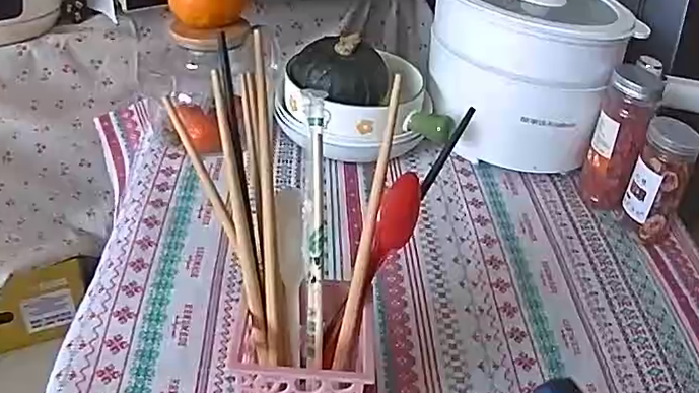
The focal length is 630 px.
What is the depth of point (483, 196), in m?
0.604
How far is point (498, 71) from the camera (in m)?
0.573
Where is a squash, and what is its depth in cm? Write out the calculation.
Pixel: (342, 67)
Edge pixels: (287, 69), (389, 69)
Apparent size = 389 - 287 = 102 px
True size ~ 10.5 cm
Depth = focal length * true size / apparent size = 630 * 10.5 / 102 = 64.9 cm
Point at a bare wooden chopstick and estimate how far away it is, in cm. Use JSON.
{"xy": [353, 301], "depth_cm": 34.4}
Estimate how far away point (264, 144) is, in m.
0.342
